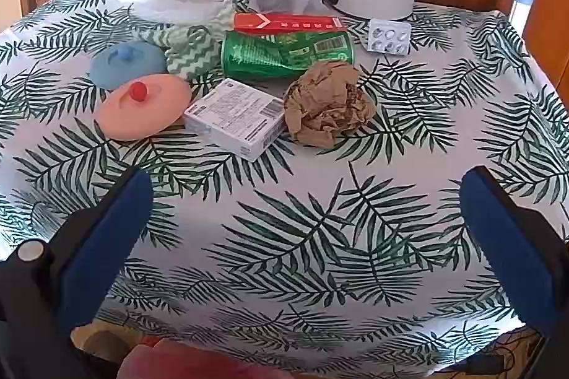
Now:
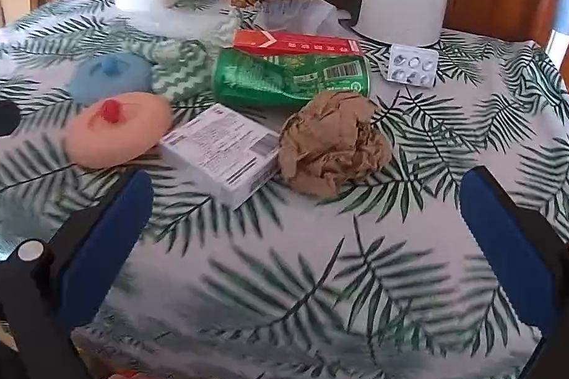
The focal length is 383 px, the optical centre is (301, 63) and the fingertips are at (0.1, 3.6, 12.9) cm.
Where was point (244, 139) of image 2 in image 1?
[254, 105]
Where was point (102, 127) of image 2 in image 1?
[131, 106]
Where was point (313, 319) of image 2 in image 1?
[325, 242]
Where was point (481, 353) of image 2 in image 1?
[461, 267]
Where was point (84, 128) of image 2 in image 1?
[115, 108]
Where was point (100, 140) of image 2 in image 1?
[131, 117]
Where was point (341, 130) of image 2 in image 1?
[334, 92]
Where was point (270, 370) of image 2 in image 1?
[289, 304]
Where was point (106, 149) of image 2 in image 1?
[137, 124]
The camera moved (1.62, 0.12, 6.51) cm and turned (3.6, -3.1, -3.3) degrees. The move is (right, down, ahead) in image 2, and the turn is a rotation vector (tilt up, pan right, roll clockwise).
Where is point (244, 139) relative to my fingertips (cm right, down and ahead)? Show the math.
Match in image 1: (254, 105)
Lens distortion: small
Corrected for the turn = (254, 105) rotated by (-3.6, 3.1, 3.3) degrees = (272, 127)
Shift in x = 272 - 244 = 28 px
Pixels from centre = 272 - 301 = -29 px
Depth = (focal length * move right - pixels from centre * move ahead) / shift = (383 * 1.62 - (-29) * 6.51) / 28 = (620.46 - (-188.79)) / 28 = 809.25 / 28 = 28.9 cm
Right of the camera = (x - centre x) * depth / focal length = (244 - 301) * 28.9 / 383 = -4.3 cm
Down from the camera = (y - centre y) * depth / focal length = (139 - 63) * 28.9 / 383 = 5.7 cm
From the fingertips = (right, down, depth) - fingertips = (-4.3, 5.7, 28.9) - (0.1, 3.6, 12.9) = (-4.4, 2.1, 16.0) cm
If I closed now, would that point be between the fingertips? no
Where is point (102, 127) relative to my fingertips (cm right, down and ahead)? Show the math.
Match in image 1: (131, 106)
Lens distortion: too large to triangulate
Estimated depth ≈ 27.8 cm
Right of the camera ≈ -16.2 cm
Down from the camera ≈ 5.1 cm
From the fingertips = (right, down, depth) - fingertips = (-16.2, 5.1, 27.8) - (0.1, 3.6, 12.9) = (-16.3, 1.5, 14.9) cm
If I closed now, would that point be between the fingertips? no
